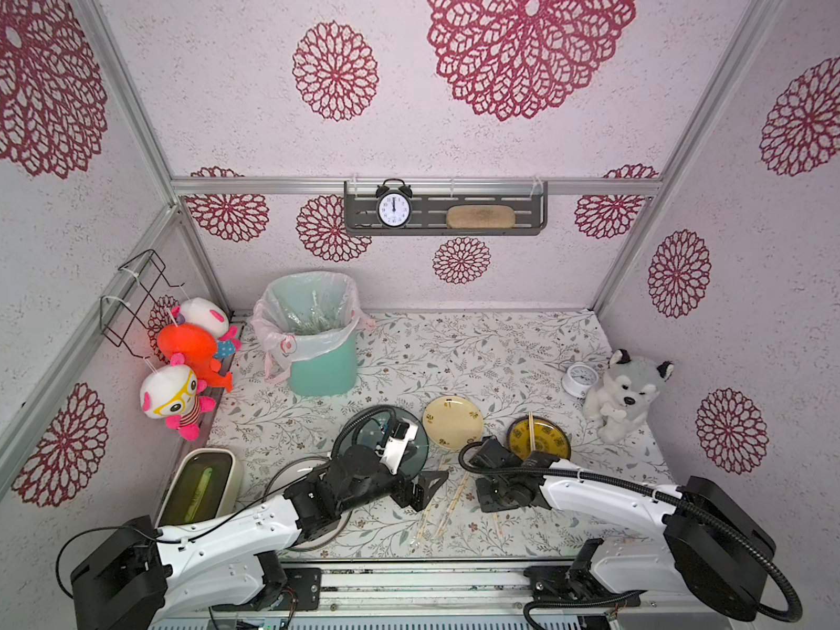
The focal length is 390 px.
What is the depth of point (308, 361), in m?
0.852
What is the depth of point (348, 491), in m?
0.599
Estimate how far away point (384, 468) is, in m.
0.678
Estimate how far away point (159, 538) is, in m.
0.452
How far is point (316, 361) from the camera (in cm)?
85.2
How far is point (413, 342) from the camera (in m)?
1.169
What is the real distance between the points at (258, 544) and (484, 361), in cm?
77.5
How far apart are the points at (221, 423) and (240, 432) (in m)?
0.061
